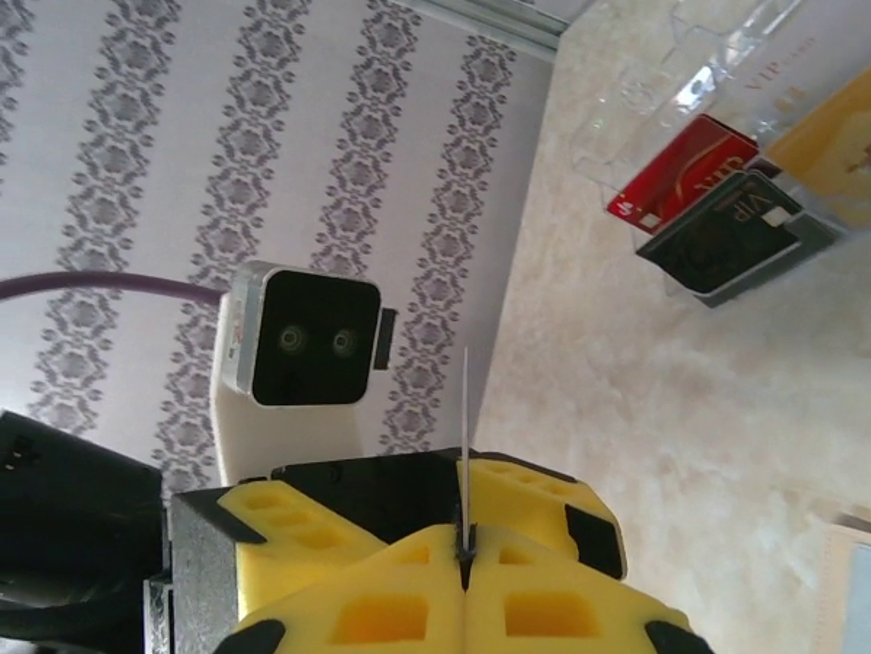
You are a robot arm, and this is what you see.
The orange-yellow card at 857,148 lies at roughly 23.9 cm from the camera.
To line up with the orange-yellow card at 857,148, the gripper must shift right.
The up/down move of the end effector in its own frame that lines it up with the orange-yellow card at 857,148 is 4.2 cm up.
